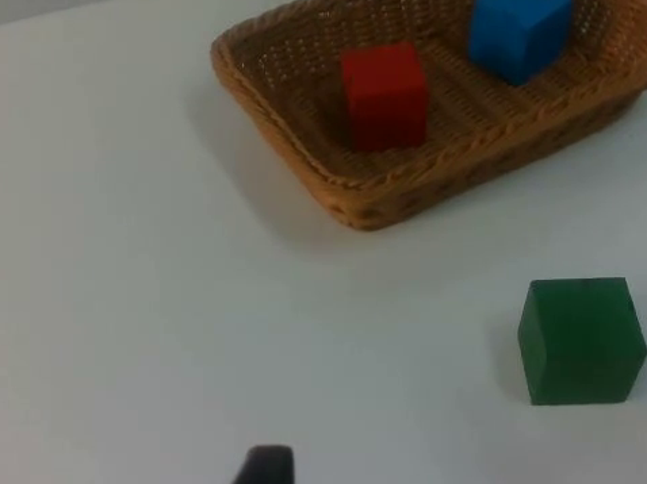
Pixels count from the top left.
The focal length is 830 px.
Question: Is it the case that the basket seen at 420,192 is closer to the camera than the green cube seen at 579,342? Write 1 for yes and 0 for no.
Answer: 0

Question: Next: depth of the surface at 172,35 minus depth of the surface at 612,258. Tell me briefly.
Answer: Around 17.4 centimeters, I think.

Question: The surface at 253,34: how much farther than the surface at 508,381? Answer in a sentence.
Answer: I'd say 12.5 centimeters.

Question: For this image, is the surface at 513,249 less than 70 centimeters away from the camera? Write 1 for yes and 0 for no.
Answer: 1

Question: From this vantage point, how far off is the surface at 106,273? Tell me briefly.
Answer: Somewhere near 52.2 centimeters.

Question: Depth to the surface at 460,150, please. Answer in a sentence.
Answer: I'd estimate 49.4 centimeters.

